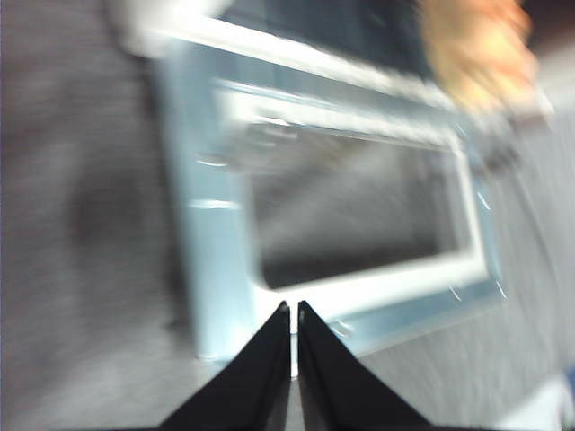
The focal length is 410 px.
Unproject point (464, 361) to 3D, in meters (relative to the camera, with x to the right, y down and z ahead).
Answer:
(0.156, 0.134, 0.377)

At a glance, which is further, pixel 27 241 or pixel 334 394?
pixel 27 241

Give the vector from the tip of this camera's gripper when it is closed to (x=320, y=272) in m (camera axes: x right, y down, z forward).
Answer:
(0.016, 0.008, 0.150)

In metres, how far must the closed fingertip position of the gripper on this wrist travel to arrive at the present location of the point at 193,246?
0.074

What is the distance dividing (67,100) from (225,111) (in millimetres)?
71

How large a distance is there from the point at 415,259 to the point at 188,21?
10.10 inches

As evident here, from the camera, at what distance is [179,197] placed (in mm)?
215

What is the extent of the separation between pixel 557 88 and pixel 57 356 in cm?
38.1

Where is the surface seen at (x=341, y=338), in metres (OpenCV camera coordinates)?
(0.025, 0.066, 0.219)

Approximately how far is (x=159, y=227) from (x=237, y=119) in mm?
67

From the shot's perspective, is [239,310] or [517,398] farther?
[517,398]

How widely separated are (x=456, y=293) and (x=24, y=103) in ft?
0.956

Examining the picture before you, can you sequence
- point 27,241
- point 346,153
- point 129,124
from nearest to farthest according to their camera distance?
point 27,241 < point 129,124 < point 346,153

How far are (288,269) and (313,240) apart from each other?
30 mm

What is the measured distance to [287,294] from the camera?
203 mm

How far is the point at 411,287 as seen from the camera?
0.273m

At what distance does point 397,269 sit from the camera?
0.890 ft

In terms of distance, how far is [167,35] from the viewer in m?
0.184

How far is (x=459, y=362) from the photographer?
0.371 meters

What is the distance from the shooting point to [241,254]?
7.36 inches

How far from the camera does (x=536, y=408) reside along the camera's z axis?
461 mm

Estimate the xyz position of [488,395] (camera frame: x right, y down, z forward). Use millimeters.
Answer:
(187, 174, 396)

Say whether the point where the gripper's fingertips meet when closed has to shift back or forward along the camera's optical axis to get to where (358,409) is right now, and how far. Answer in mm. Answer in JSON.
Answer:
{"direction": "back", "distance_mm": 54}

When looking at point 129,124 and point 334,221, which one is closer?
point 129,124

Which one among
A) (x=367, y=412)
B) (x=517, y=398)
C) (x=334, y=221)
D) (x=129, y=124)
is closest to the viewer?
(x=367, y=412)

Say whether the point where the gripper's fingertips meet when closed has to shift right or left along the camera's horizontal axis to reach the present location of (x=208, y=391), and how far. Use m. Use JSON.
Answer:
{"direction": "left", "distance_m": 0.017}

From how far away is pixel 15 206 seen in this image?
16.9cm
